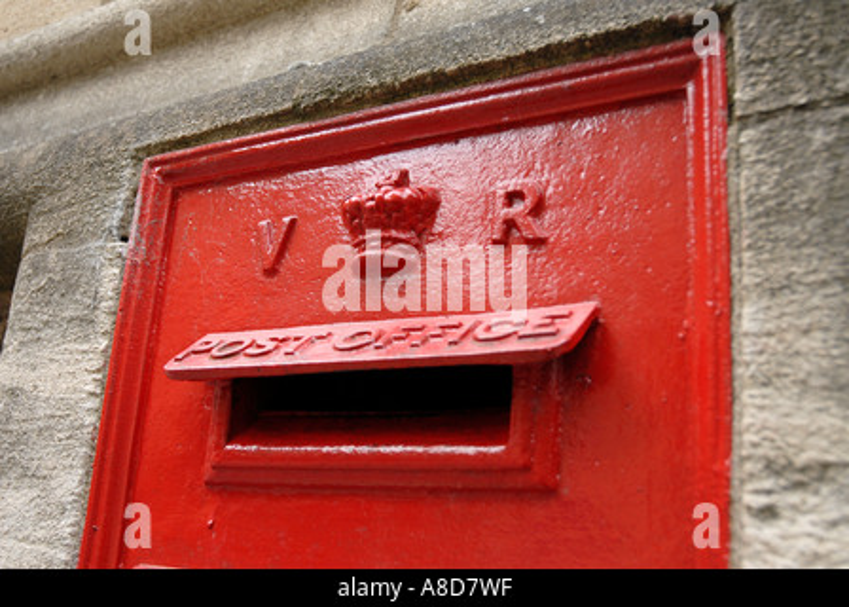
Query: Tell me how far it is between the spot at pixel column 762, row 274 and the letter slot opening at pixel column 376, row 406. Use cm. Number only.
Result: 24.1
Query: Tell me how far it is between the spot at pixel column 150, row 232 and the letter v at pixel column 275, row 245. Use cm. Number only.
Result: 10.1
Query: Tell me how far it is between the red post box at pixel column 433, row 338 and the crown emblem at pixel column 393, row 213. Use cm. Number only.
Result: 9.1
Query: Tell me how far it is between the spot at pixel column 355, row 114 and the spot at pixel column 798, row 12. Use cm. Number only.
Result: 26.0
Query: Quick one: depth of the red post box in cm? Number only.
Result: 57.1
